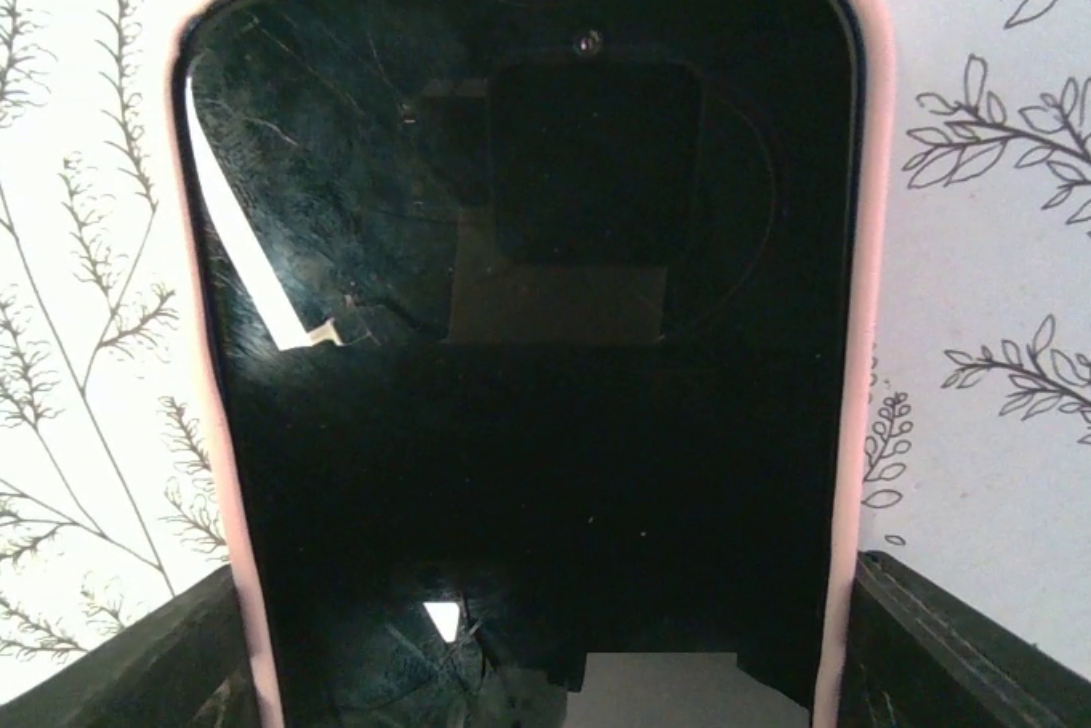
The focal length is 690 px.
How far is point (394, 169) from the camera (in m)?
0.075
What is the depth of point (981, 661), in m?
0.062
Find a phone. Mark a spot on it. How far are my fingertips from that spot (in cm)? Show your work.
Where the fingertips would meet: at (553, 599), depth ≈ 9.5 cm
Phone: at (534, 164), depth ≈ 7.5 cm
Forward = object depth - fingertip depth = 7.5 - 9.5 = -2.0 cm
Right of the fingertips ≈ -0.3 cm
Down from the fingertips ≈ -5.5 cm
Total distance = √(forward² + right² + down²) = √((-2.0)² + (-0.3)² + (-5.5)²) = 5.9 cm
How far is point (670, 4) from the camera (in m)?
0.071
